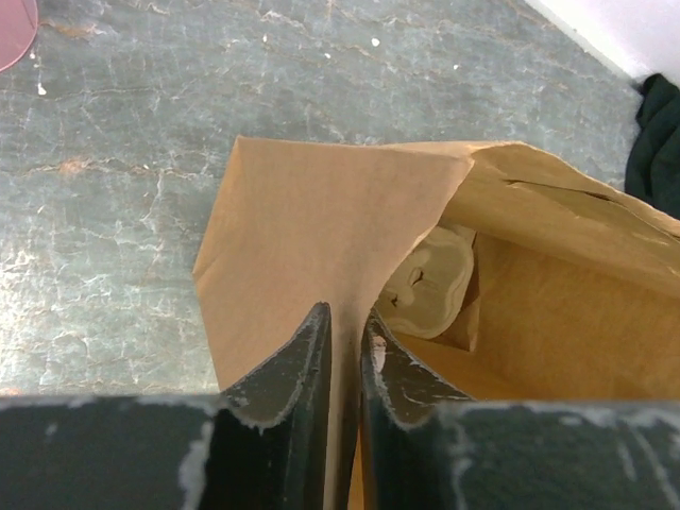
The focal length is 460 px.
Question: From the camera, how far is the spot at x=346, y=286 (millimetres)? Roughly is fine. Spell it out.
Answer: One hundred forty-five millimetres

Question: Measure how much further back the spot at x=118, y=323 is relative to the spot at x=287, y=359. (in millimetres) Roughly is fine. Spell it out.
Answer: Two hundred fifty-eight millimetres

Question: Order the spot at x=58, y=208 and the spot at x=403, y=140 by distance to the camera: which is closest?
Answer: The spot at x=58, y=208

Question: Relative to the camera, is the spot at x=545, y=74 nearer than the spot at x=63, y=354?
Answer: No

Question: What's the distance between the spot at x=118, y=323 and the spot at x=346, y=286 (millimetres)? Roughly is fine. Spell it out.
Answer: Two hundred seventy-five millimetres

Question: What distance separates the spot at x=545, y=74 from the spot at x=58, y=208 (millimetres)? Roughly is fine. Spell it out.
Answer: Five hundred thirty millimetres

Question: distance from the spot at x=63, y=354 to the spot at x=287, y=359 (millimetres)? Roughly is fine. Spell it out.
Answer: Three hundred fourteen millimetres

